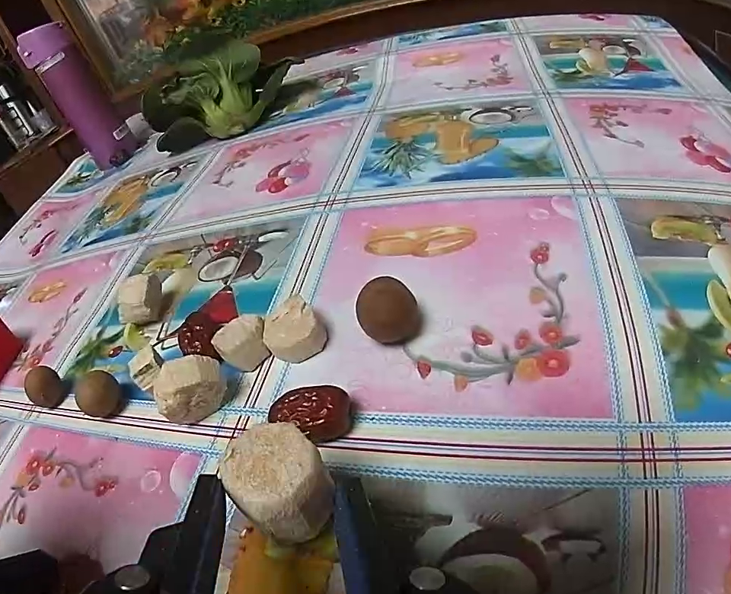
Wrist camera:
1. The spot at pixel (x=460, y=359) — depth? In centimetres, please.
16.5 centimetres, roughly.
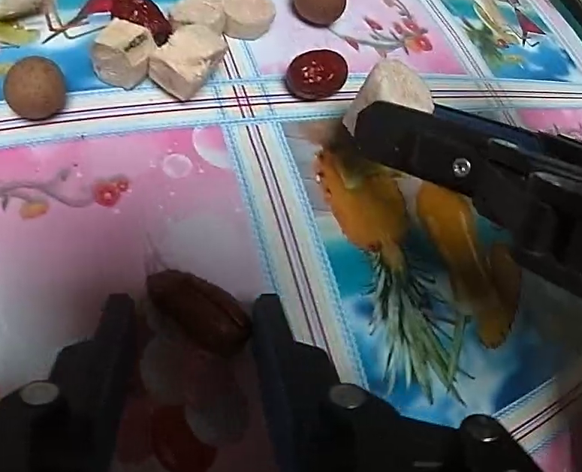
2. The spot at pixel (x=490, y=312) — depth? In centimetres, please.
16.1 centimetres, roughly.
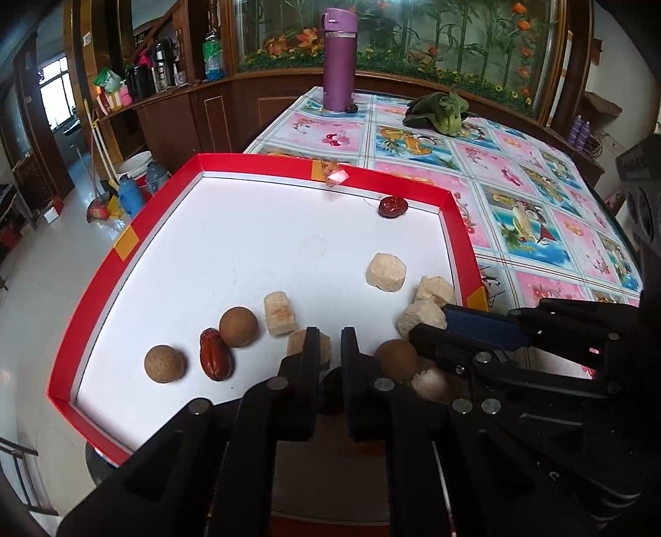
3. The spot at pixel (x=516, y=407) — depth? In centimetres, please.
5.5 centimetres, roughly.
